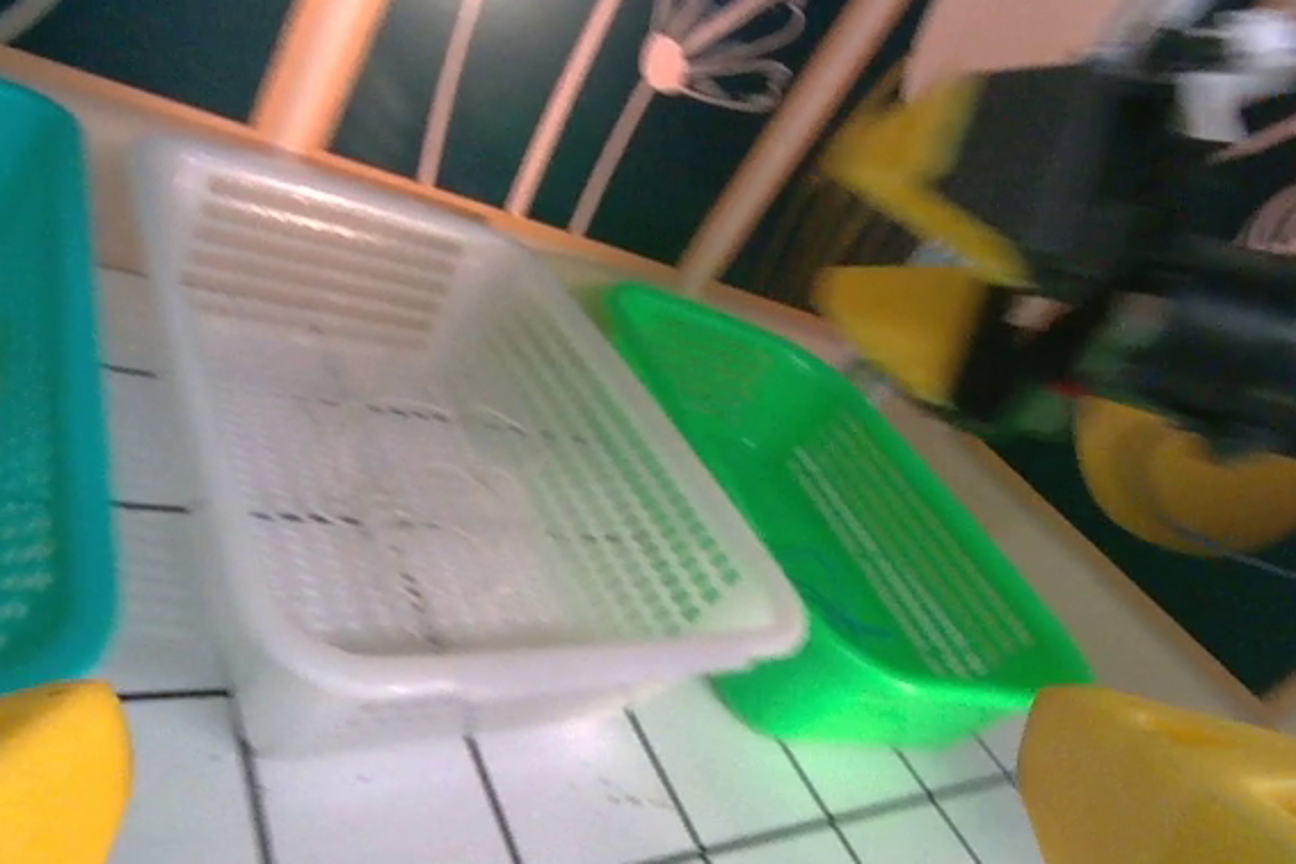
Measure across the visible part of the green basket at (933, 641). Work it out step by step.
Actual span ≈ 34.1 cm
Edge pixels: (606, 313), (954, 738)
Apparent span = √((954 − 606)² + (738 − 313)²) = 549 px
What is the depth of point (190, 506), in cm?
41.8
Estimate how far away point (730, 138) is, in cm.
66.7
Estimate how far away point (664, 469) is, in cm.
48.2
